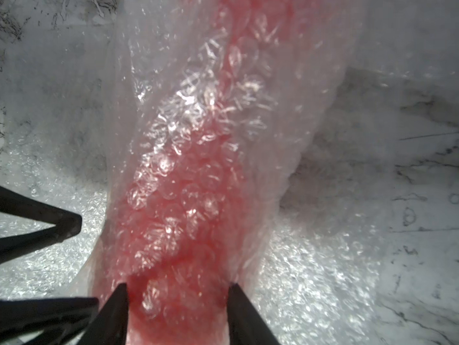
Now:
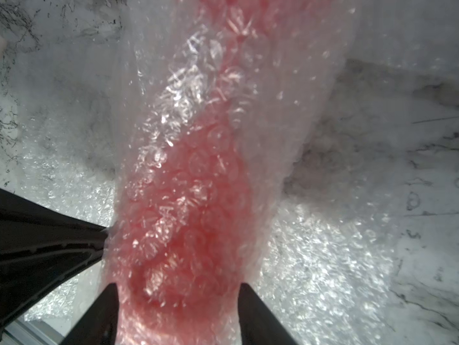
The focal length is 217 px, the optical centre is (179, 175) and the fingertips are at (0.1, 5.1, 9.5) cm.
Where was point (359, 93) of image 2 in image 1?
[350, 105]
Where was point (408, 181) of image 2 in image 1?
[403, 196]
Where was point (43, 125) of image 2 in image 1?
[31, 135]
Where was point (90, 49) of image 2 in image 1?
[82, 59]
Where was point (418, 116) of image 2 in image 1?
[411, 132]
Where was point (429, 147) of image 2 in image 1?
[423, 163]
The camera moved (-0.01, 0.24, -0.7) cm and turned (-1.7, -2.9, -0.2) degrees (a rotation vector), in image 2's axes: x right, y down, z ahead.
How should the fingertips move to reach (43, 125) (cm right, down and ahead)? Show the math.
Match in image 1: (31, 135)
Lens distortion: small
Corrected for the turn = (31, 135) rotated by (1.7, 2.9, 0.2) degrees = (46, 129)
Disparity in y = 129 - 125 = 4 px, too small to triangulate
Depth by eye ≈ 22.7 cm
Right of the camera ≈ -14.2 cm
Down from the camera ≈ -4.9 cm
Offset = (right, down, depth) - fingertips = (-14.2, -4.9, 22.7) - (0.1, 5.1, 9.5) = (-14.3, -10.0, 13.2) cm
Would the fingertips close on that exact spot? no
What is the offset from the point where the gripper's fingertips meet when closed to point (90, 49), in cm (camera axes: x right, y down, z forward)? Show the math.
Match in image 1: (82, 59)
Lens distortion: small
Corrected for the turn = (82, 59) rotated by (1.7, 2.9, 0.2) degrees = (94, 53)
Disparity in x = 94 - 90 = 4 px, too small to triangulate
Depth by eye ≈ 19.6 cm
Right of the camera ≈ -8.1 cm
Down from the camera ≈ -10.6 cm
Offset = (right, down, depth) - fingertips = (-8.1, -10.6, 19.6) - (0.1, 5.1, 9.5) = (-8.2, -15.7, 10.1) cm
Would the fingertips close on that exact spot? no
